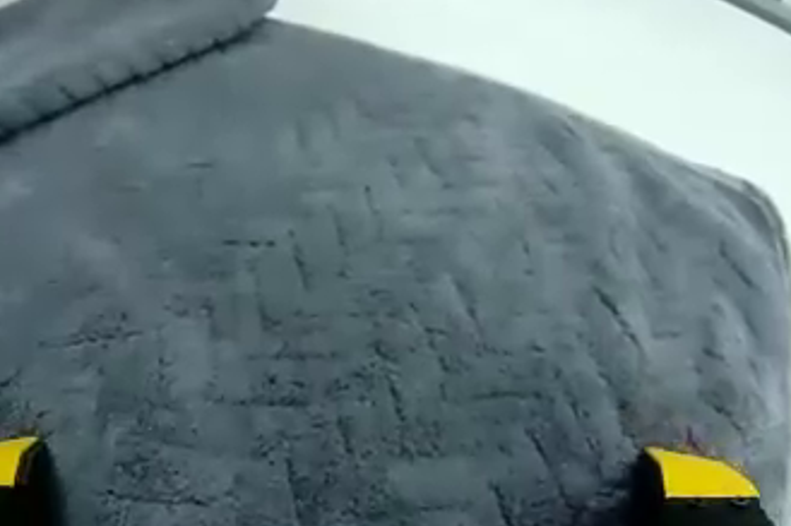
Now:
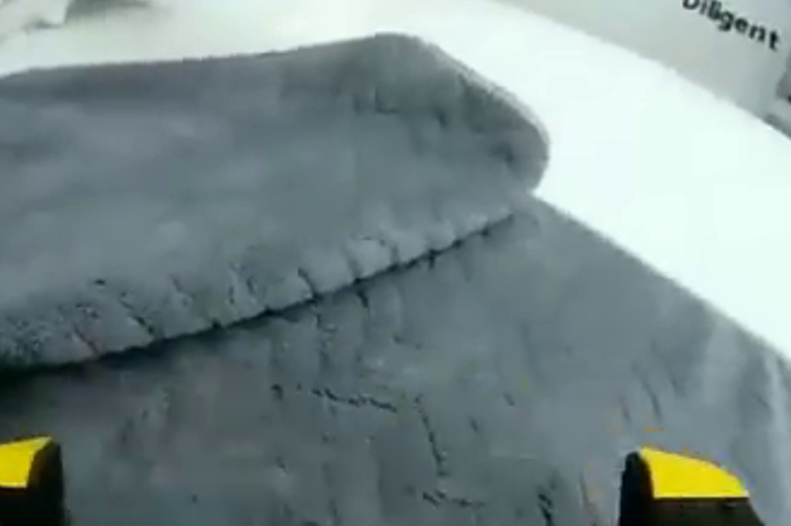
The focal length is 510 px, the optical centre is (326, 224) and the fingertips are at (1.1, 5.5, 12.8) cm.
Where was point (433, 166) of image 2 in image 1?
[183, 12]
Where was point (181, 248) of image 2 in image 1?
[15, 87]
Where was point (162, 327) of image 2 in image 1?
[6, 122]
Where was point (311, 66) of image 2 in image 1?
out of view
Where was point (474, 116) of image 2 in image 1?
out of view
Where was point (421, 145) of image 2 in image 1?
[177, 2]
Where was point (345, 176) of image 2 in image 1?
[124, 34]
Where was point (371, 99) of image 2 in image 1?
out of view
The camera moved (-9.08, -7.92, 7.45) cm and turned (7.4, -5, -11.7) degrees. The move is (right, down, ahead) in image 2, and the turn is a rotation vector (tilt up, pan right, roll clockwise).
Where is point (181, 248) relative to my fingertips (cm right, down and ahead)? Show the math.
Same point in image 1: (15, 87)
Lens distortion: too large to triangulate
Depth ≈ 17.5 cm
Right of the camera = (x - centre x) * depth / focal length = (181 - 326) * 17.5 / 510 = -5.0 cm
Down from the camera = (y - centre y) * depth / focal length = (248 - 224) * 17.5 / 510 = 0.8 cm
From the fingertips = (right, down, depth) - fingertips = (-5.0, 0.8, 17.5) - (1.1, 5.5, 12.8) = (-6.1, -4.7, 4.7) cm
If I closed now, would that point be between the fingertips? no
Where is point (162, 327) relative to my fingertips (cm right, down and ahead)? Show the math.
Same point in image 1: (6, 122)
Lens distortion: too large to triangulate
Depth ≈ 14.5 cm
Right of the camera ≈ -4.9 cm
Down from the camera ≈ 3.1 cm
From the fingertips = (right, down, depth) - fingertips = (-4.9, 3.1, 14.5) - (1.1, 5.5, 12.8) = (-6.0, -2.4, 1.7) cm
If I closed now, would that point be between the fingertips? no
